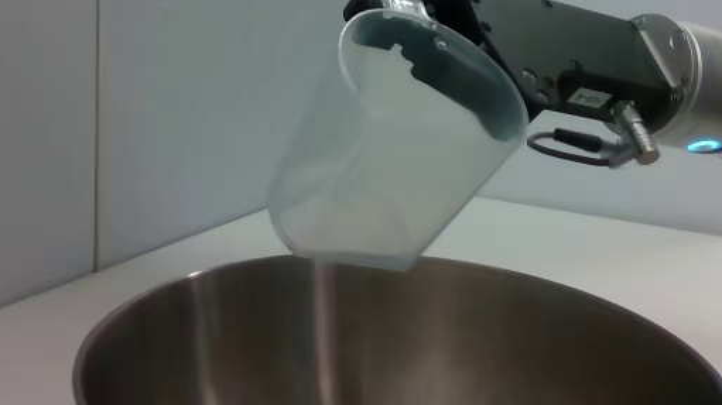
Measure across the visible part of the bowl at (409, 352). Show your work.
Actual size ≈ 21.6 cm
Opposite edges: (84, 341), (681, 341)
Size in the image = 681 - 84 = 597 px
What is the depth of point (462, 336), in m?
0.384
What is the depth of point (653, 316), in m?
0.578
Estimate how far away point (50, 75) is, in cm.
57.3
